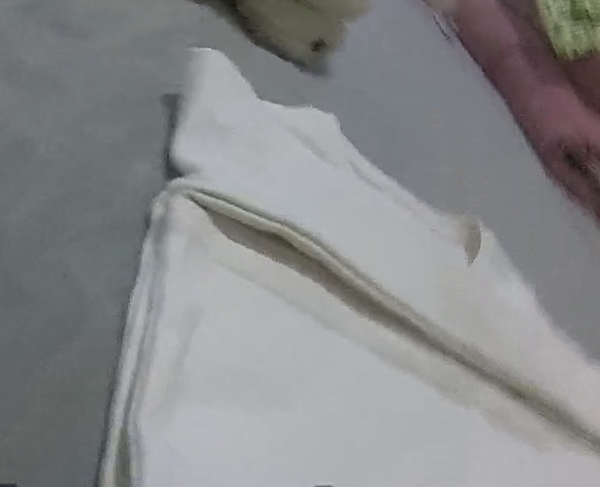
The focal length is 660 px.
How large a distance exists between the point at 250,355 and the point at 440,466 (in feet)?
0.332

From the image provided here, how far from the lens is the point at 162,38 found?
0.384 meters

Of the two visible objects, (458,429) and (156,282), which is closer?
(156,282)

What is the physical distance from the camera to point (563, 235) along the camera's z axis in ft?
2.471

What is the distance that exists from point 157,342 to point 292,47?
1.183 ft

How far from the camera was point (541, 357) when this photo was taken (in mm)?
393

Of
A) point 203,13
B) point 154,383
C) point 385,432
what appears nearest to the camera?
point 154,383

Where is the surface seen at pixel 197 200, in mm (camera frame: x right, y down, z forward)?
(-40, -17, 260)

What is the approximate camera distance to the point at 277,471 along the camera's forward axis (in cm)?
20.2

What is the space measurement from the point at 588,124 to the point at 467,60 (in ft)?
1.050

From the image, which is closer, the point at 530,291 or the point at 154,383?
the point at 154,383

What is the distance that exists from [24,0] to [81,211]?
0.161 m

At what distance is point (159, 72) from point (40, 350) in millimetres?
211

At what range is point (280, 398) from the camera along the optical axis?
0.227 metres

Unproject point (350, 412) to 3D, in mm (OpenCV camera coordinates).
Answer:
(20, 64, 249)

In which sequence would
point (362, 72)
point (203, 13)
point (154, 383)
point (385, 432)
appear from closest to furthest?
1. point (154, 383)
2. point (385, 432)
3. point (203, 13)
4. point (362, 72)

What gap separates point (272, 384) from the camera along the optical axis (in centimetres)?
23.0

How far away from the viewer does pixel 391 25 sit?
3.058 feet

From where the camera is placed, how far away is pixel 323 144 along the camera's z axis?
38.6cm

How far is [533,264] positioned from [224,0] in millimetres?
348

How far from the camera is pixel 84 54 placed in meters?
0.313

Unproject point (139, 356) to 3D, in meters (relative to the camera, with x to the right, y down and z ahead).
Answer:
(-0.049, 0.035, 0.198)

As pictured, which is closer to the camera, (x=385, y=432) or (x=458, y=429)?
(x=385, y=432)
